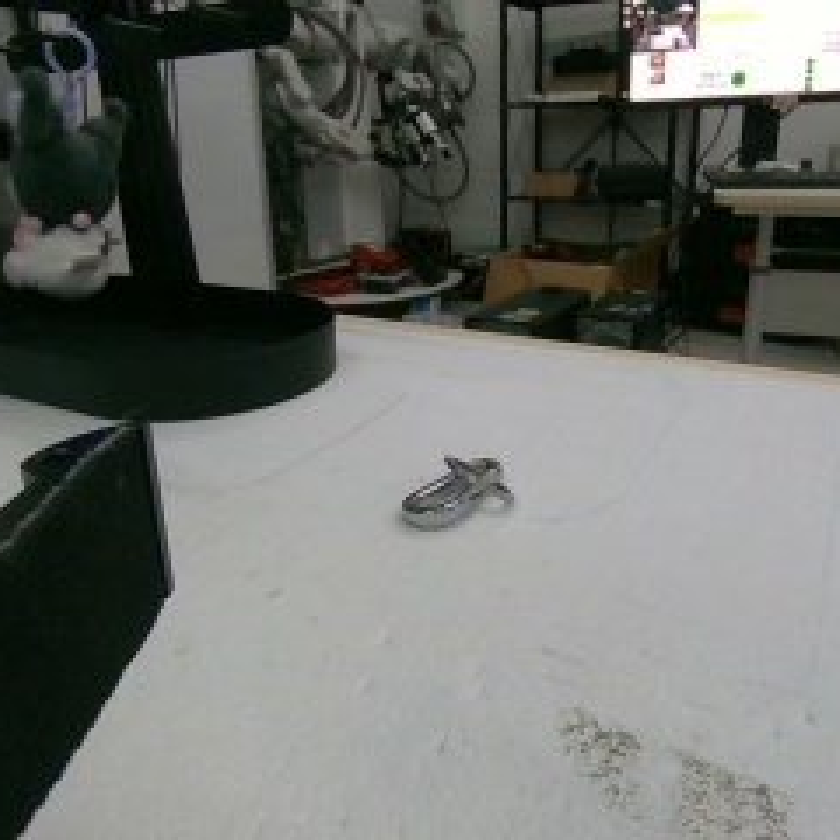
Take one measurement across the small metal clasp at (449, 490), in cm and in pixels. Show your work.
Actual size ≈ 3.9 cm
Endpoints: (404, 505), (501, 475)
Apparent size = √((501 - 404)² + (505 - 475)²) = 102 px
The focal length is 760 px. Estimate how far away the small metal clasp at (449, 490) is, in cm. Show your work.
Distance = focal length × actual size / apparent size = 760 × 3.9 / 102 = 29.1 cm
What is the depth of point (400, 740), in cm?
17.5
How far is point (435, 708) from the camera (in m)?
0.184
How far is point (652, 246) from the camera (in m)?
2.664
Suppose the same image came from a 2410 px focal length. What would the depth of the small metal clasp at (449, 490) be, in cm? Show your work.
Distance = focal length × actual size / apparent size = 2410 × 3.9 / 102 = 92.1 cm
